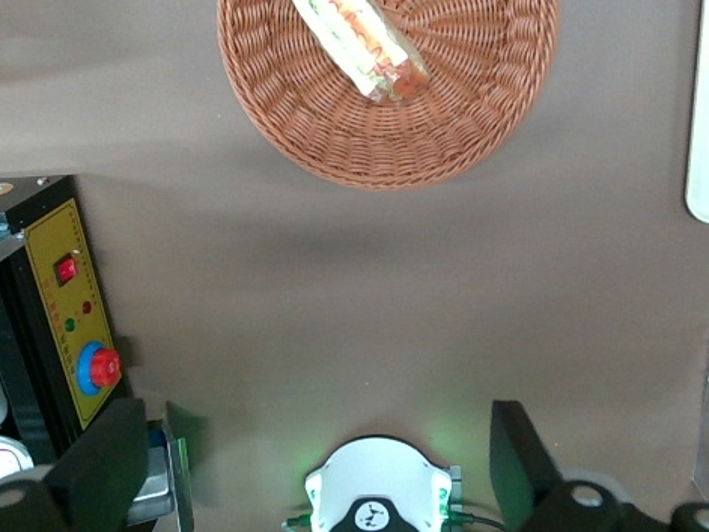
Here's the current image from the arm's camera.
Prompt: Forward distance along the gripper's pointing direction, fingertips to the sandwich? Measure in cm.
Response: 33

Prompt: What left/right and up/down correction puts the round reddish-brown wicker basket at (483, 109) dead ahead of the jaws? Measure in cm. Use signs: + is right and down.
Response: [12, -9]

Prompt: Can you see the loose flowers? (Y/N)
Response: N

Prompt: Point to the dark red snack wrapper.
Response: No dark red snack wrapper visible

